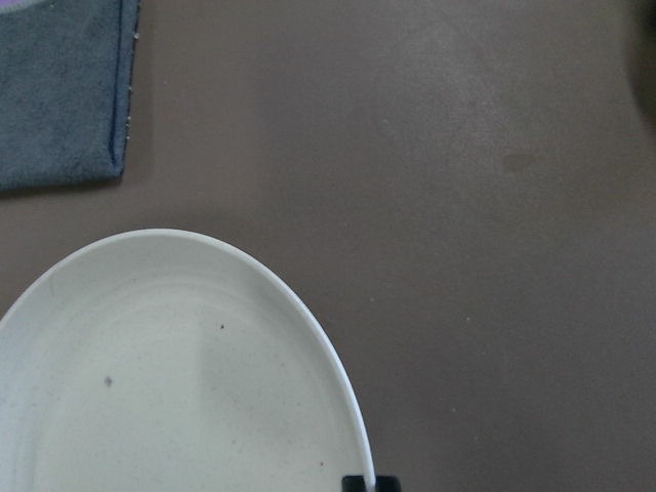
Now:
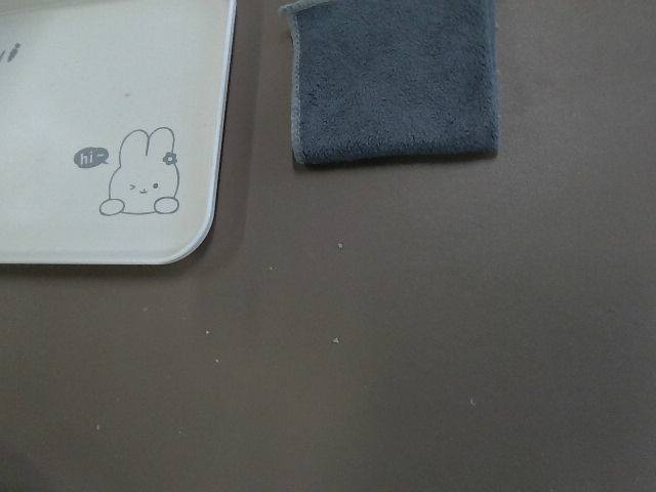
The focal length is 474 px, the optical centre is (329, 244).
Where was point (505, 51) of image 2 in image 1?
[146, 63]
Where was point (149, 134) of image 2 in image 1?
out of view
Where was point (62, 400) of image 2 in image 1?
out of view
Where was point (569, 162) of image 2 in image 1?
[190, 186]
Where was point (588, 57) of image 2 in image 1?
[223, 66]
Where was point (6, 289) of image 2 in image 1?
out of view
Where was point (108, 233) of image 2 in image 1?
out of view
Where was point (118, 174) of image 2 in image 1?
out of view
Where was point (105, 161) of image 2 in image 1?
out of view
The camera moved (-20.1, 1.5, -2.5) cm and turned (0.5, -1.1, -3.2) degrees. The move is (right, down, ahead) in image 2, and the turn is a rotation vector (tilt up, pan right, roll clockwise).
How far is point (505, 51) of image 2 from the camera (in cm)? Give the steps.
Same point in image 1: (146, 63)
Lens distortion: small
Without the rotation = (146, 63) rotated by (-0.5, 1.1, 3.2) degrees = (167, 59)
Shift in x = 167 − 505 = -338 px
Pixels from centre = 167 − 329 = -162 px
Depth = (focal length × move right − pixels from centre × move ahead) ÷ shift = (474 × (-20.1) − (-162) × (-2.5)) ÷ (-338) = (-9527.4 − 405) ÷ (-338) = -9932.4 ÷ (-338) = 29.4 cm
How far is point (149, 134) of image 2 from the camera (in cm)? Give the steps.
Same point in image 1: out of view, so can't triangulate
Estimated depth ≈ 33.6 cm
